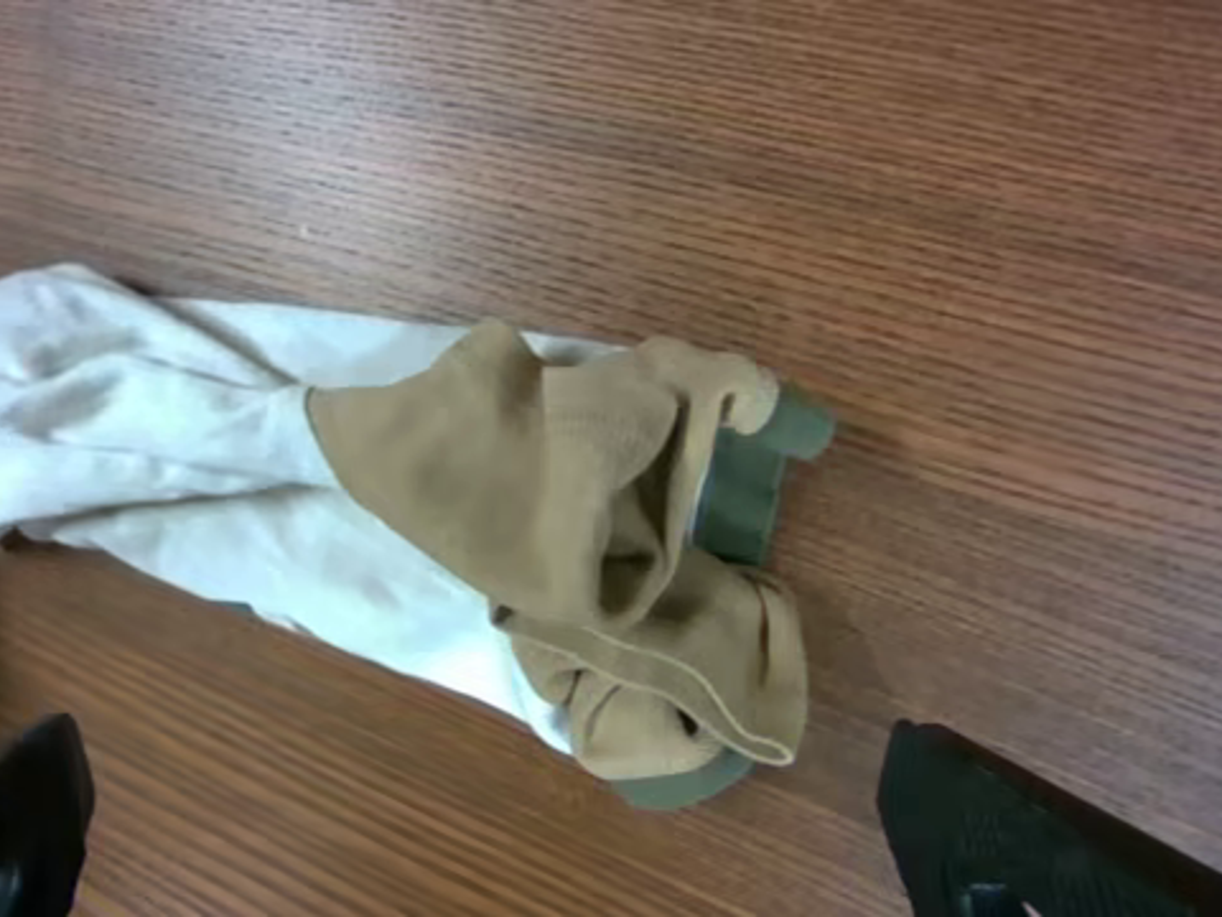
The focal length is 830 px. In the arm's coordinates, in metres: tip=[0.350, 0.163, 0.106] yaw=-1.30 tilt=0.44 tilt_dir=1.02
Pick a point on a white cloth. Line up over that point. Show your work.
White cloth: at (62, 408)
Where the gripper would land: (618, 591)
Error right in the picture: about -0.164 m
Error up in the picture: about 0.030 m
Picture right, in the arm's axes = (cos(yaw), sin(yaw)) = (cos(-1.30), sin(-1.30)) = (0.267, -0.964)
Picture up, in the arm's axes = (-sin(yaw), cos(yaw)) = (0.964, 0.267)
Move = error right * picture right + error up * picture up = -0.164 * (0.267, -0.964) + 0.030 * (0.964, 0.267) = (-0.015, 0.166) m
Goal = tip + move = (0.350, 0.163) + (-0.015, 0.166) = (0.335, 0.329) m
Distance to move = sqrt((-0.015)^2 + 0.166^2) = 0.167 m
Lined up before moving (within 0.02 m)? 0.167 >= 0.02, so no
